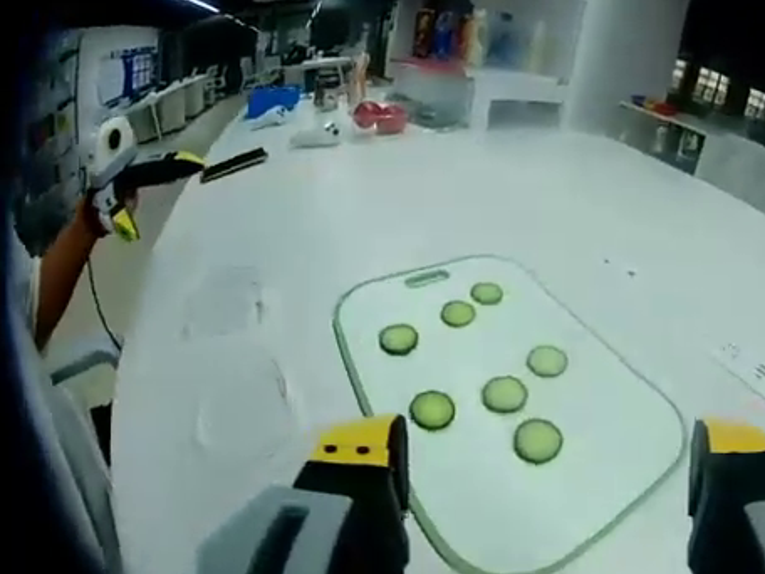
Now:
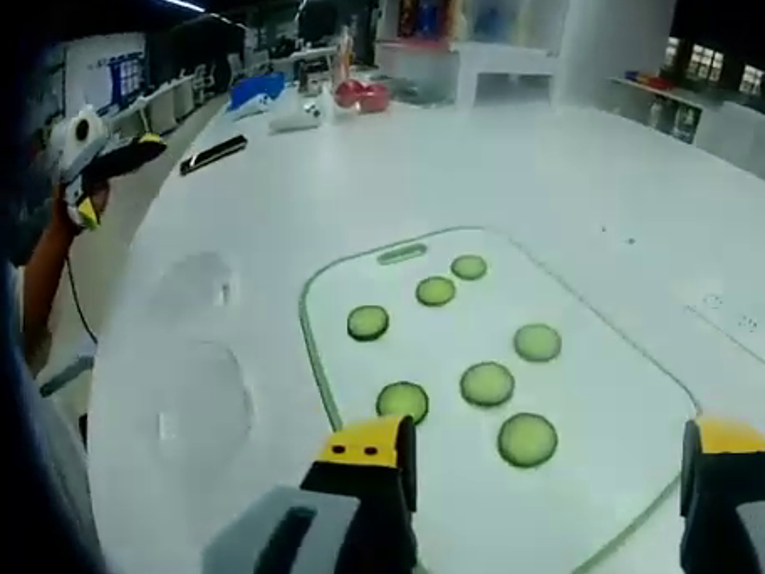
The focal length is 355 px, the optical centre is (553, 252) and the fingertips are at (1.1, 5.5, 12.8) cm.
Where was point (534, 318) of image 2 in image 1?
[544, 340]
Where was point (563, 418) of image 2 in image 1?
[568, 424]
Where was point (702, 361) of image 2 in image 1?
[689, 382]
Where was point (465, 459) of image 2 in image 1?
[485, 455]
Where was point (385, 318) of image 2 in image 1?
[414, 335]
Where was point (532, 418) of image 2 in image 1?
[542, 423]
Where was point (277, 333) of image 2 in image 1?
[314, 346]
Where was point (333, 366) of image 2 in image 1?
[368, 377]
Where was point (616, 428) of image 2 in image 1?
[613, 434]
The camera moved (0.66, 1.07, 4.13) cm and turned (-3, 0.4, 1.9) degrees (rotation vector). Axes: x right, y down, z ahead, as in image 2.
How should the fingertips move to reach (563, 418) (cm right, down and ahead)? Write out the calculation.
Same point in image 1: (568, 424)
Lens distortion: too large to triangulate
Estimated depth ≈ 19.2 cm
Right of the camera ≈ 0.6 cm
Down from the camera ≈ 9.7 cm
From the fingertips = (right, down, depth) - fingertips = (0.6, 9.7, 19.2) - (1.1, 5.5, 12.8) = (-0.5, 4.2, 6.4) cm
Between the fingers? no
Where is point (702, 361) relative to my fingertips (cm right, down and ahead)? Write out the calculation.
Same point in image 1: (689, 382)
Lens distortion: too large to triangulate
Estimated depth ≈ 25.3 cm
Right of the camera ≈ 11.7 cm
Down from the camera ≈ 8.6 cm
From the fingertips = (right, down, depth) - fingertips = (11.7, 8.6, 25.3) - (1.1, 5.5, 12.8) = (10.6, 3.1, 12.5) cm
Between the fingers? no
